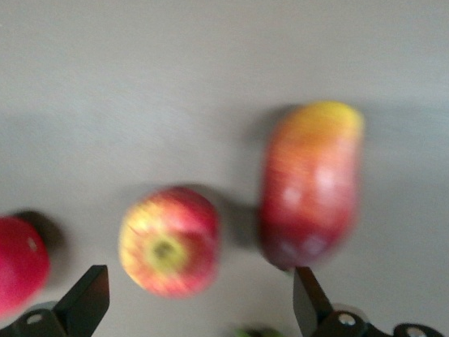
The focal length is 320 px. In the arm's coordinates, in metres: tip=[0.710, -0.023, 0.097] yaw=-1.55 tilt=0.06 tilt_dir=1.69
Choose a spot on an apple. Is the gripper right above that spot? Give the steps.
Apple: at (168, 237)
Where the gripper would land: (208, 254)
Gap right in the picture ≈ -0.025 m
Gap up in the picture ≈ 0.013 m
Picture right, in the arm's axes = (cos(yaw), sin(yaw)) = (cos(-1.55), sin(-1.55)) = (0.021, -1.000)
Picture up, in the arm's axes = (-sin(yaw), cos(yaw)) = (1.000, 0.021)
Move = gap right × picture right + gap up × picture up = -0.025 × (0.021, -1.000) + 0.013 × (1.000, 0.021) = (0.012, 0.025) m
Goal = tip + move = (0.710, -0.023) + (0.012, 0.025) = (0.722, 0.002) m
Distance to move = √(0.012² + 0.025²) = 0.028 m
Lined up (within 0.02 m)? 0.028 ≥ 0.02, so no
